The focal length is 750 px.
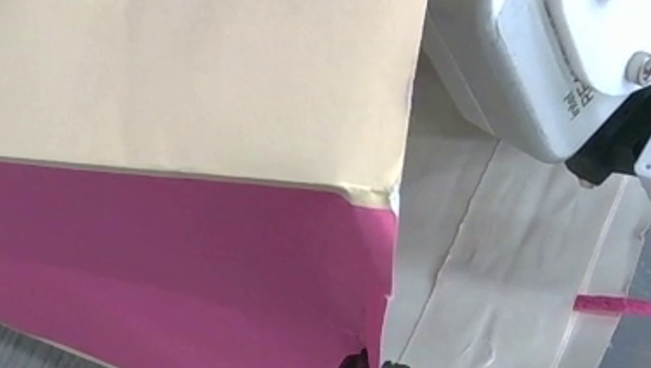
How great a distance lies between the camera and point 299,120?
10.6 centimetres

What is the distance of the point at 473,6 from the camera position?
0.115 meters

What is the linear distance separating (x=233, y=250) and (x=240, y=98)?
0.089 ft

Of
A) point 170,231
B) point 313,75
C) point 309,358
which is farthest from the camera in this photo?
point 309,358

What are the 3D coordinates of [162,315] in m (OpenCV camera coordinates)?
(-0.037, 0.030, 0.171)

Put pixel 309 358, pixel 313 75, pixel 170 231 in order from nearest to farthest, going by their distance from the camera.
pixel 313 75 → pixel 170 231 → pixel 309 358

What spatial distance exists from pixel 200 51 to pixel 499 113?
0.053m

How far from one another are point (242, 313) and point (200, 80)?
0.167ft

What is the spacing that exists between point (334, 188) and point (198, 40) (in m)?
0.040

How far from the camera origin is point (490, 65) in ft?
0.404

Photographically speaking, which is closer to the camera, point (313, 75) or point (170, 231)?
point (313, 75)

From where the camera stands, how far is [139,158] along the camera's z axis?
0.116 m

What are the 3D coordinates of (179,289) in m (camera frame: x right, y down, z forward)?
(-0.029, 0.022, 0.153)

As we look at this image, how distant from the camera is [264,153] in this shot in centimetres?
10.5

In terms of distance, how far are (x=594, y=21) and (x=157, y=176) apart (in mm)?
71

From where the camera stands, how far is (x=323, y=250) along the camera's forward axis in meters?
0.112

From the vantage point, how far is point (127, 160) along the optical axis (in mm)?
118

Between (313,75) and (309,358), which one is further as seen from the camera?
(309,358)

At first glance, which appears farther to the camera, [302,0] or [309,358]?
[309,358]

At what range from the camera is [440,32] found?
0.129m

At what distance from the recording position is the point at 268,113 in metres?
0.109

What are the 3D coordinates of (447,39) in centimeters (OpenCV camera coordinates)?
(2.1, -2.4, 12.8)

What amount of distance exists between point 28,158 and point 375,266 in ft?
0.204
